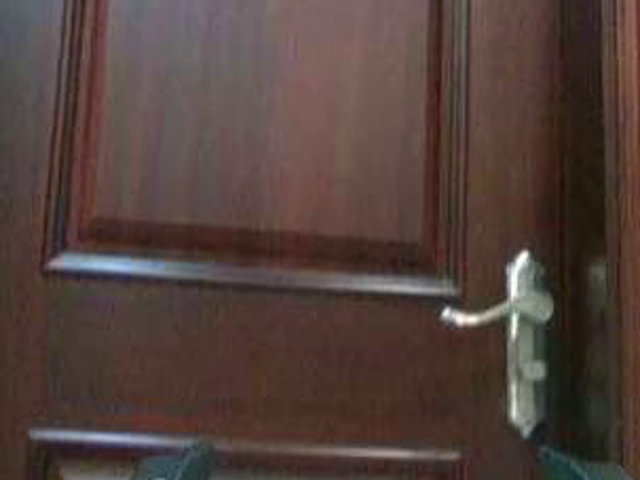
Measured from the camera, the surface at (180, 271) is 77.0 centimetres away.
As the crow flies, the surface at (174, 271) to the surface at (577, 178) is 45.9 centimetres.
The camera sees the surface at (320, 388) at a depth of 76.4 centimetres.
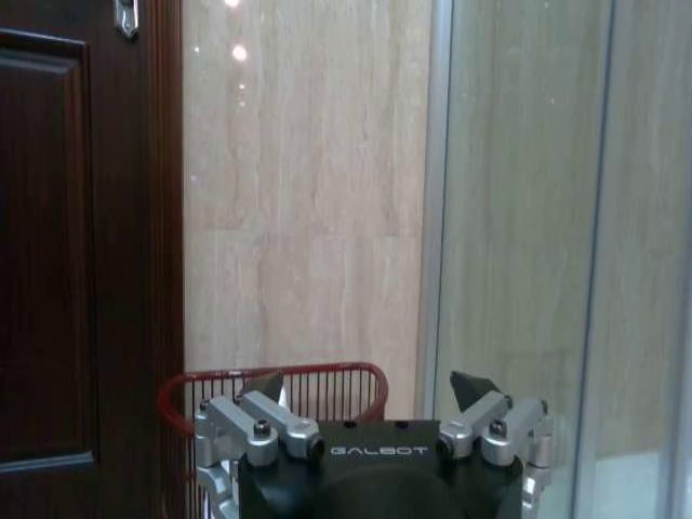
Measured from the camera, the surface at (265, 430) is 12.6 centimetres away.
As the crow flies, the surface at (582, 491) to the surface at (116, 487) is 91.9 centimetres.
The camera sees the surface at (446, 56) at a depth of 74.6 centimetres.
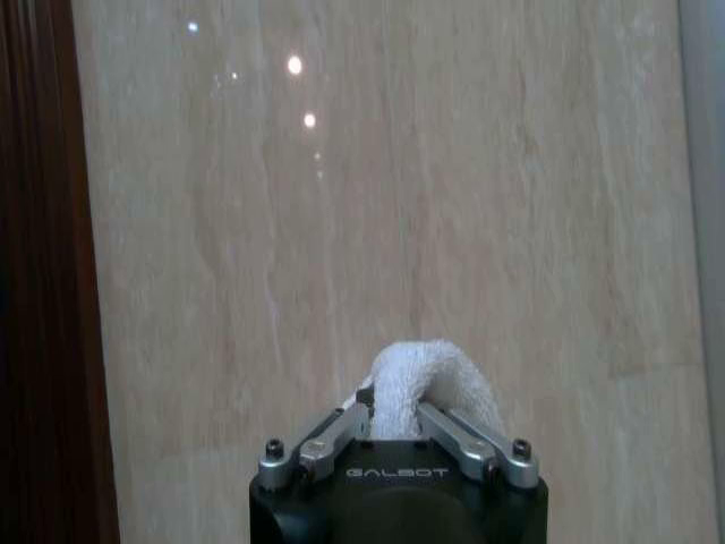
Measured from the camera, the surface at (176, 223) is 29.9 centimetres away.
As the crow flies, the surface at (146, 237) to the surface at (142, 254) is 1.1 centimetres.
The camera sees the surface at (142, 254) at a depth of 29.7 centimetres.
